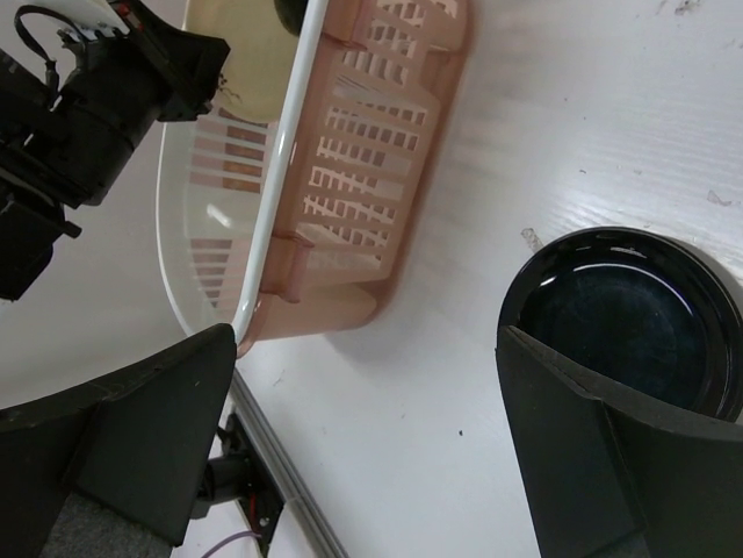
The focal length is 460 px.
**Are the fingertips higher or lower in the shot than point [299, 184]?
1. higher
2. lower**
2. lower

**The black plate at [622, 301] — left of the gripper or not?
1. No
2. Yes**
1. No

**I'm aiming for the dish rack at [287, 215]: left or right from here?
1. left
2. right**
1. left

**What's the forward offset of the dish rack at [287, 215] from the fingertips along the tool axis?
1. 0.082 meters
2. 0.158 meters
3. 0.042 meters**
2. 0.158 meters

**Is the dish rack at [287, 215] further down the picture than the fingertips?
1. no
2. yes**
1. no

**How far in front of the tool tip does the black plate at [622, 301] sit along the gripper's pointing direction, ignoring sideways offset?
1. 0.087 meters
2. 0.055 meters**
1. 0.087 meters

